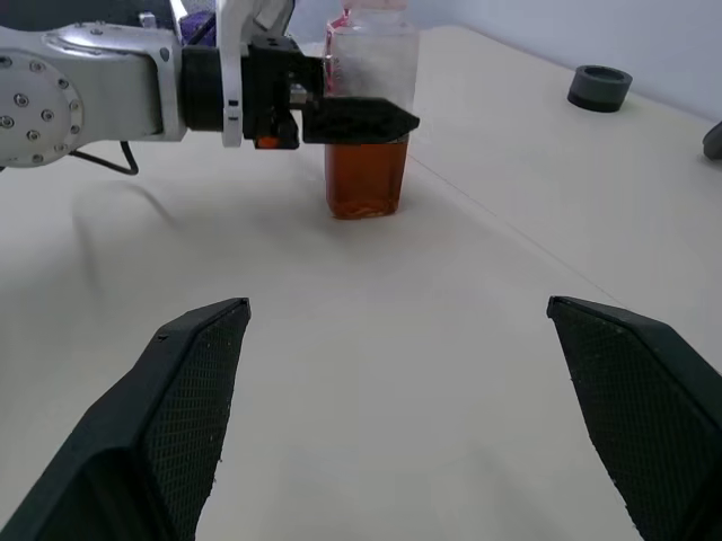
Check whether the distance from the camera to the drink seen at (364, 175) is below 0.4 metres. Yes
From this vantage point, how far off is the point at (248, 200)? Approx. 0.349 metres
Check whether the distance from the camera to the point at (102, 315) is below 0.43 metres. Yes
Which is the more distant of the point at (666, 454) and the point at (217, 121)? The point at (217, 121)
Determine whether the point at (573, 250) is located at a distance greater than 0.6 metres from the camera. No
